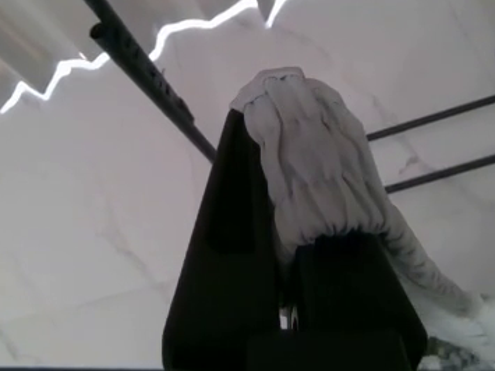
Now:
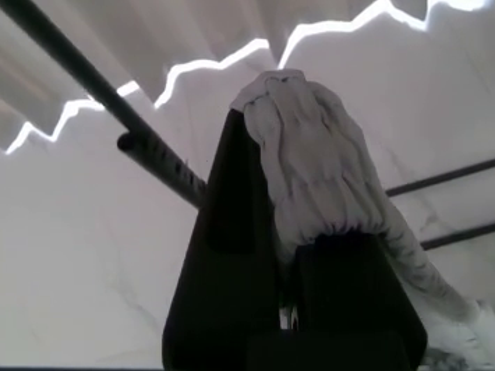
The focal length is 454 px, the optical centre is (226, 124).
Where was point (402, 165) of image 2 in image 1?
[383, 108]
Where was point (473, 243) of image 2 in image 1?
[452, 181]
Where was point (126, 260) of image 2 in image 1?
[116, 208]
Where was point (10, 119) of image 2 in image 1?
[5, 77]
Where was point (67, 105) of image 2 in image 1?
[60, 64]
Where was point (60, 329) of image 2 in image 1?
[52, 276]
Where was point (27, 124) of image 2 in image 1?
[21, 84]
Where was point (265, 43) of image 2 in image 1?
[254, 3]
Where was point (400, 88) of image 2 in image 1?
[384, 39]
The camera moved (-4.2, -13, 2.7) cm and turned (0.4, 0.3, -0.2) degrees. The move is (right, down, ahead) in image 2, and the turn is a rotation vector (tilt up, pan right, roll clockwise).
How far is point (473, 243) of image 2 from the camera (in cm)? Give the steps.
Same point in image 1: (452, 181)
Lens distortion: small
With the camera's turn undone = (452, 181) rotated by (-0.4, -0.3, 0.2) degrees = (449, 185)
Shift in y = 185 − 243 = -58 px
Pixels from centre = 185 − 124 = 61 px
Depth = (focal length × move down − pixels from centre × move ahead) ÷ shift = (454 × (-13) − 61 × 2.7) ÷ (-58) = (-5902 − 164.7) ÷ (-58) = -6066.7 ÷ (-58) = 104.6 cm
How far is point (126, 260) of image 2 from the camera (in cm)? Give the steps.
Same point in image 1: (116, 208)
Lens distortion: small
With the camera's turn undone = (116, 208) rotated by (-0.4, -0.3, 0.2) degrees = (113, 211)
Shift in y = 211 − 260 = -49 px
Pixels from centre = 211 − 124 = 87 px
Depth = (focal length × move down − pixels from centre × move ahead) ÷ shift = (454 × (-13) − 87 × 2.7) ÷ (-49) = (-5902 − 234.9) ÷ (-49) = -6136.9 ÷ (-49) = 125.2 cm
